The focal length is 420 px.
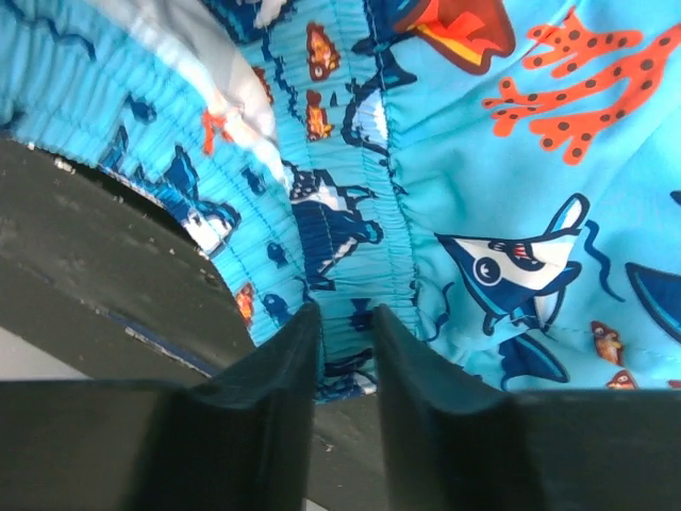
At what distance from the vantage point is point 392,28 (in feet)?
0.344

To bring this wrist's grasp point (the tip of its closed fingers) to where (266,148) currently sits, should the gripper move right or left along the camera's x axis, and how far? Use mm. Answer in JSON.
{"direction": "left", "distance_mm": 23}

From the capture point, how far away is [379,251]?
0.124 metres

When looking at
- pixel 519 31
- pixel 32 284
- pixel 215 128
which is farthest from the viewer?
pixel 32 284

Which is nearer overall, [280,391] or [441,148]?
[280,391]

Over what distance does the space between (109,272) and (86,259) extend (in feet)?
0.038

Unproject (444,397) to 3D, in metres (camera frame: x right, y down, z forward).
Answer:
(0.016, 0.022, 0.069)

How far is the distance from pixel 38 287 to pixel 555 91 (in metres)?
0.232

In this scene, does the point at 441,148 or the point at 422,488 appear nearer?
the point at 422,488

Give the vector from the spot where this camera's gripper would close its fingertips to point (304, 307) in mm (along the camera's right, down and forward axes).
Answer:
(-13, -3, -13)

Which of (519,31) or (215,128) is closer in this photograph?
(519,31)

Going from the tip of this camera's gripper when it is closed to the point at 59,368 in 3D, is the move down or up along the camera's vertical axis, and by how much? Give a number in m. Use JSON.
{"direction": "down", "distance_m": 0.041}

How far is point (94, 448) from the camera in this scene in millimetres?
31

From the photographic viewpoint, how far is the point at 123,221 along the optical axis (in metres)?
0.175

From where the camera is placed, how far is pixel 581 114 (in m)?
0.106

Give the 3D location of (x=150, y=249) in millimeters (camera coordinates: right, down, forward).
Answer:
(-85, -5, 179)

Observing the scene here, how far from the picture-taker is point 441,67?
108mm

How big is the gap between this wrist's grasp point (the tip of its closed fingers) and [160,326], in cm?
10.2

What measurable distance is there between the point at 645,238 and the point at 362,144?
8.2cm

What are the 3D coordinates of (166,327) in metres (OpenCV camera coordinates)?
(-0.087, 0.031, 0.198)

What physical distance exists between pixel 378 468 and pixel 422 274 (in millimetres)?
138

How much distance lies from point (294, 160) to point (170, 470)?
0.095m

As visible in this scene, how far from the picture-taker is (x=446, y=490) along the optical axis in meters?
0.054

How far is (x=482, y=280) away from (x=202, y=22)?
0.346 ft

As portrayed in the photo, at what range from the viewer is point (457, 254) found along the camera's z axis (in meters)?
0.125

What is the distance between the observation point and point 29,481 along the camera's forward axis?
1.16 inches

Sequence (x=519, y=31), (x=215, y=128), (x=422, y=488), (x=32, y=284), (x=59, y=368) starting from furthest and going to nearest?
(x=59, y=368), (x=32, y=284), (x=215, y=128), (x=519, y=31), (x=422, y=488)
